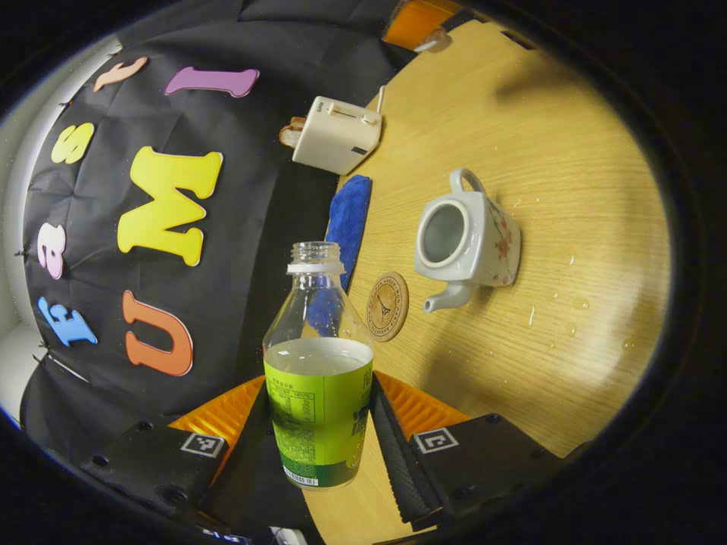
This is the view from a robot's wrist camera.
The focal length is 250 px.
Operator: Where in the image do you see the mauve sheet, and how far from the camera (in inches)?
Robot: This image doesn't seem to have a mauve sheet in it.
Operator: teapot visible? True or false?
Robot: True.
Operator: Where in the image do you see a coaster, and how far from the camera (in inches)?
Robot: x=388, y=306, 11 inches
